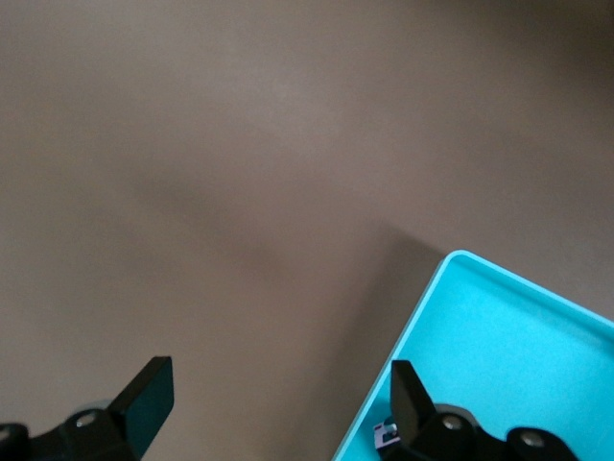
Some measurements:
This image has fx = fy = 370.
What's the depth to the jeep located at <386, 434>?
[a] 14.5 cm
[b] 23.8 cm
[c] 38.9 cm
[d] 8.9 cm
[c] 38.9 cm
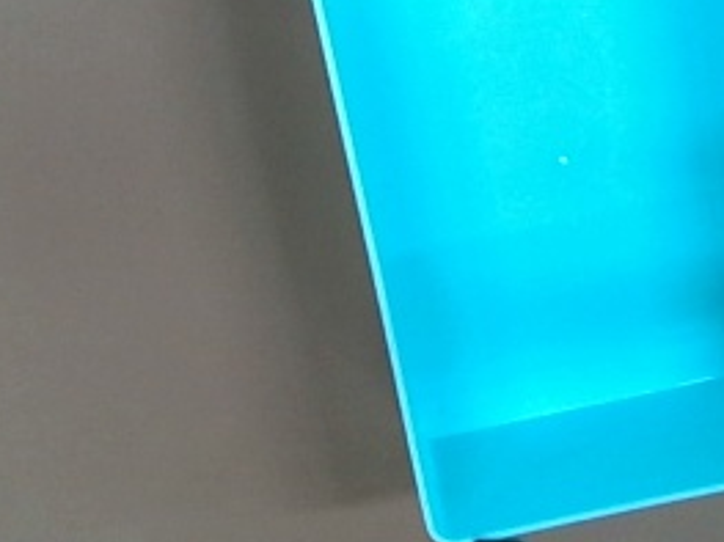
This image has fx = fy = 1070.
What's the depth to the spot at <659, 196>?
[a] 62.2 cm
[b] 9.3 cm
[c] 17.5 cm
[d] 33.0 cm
[a] 62.2 cm
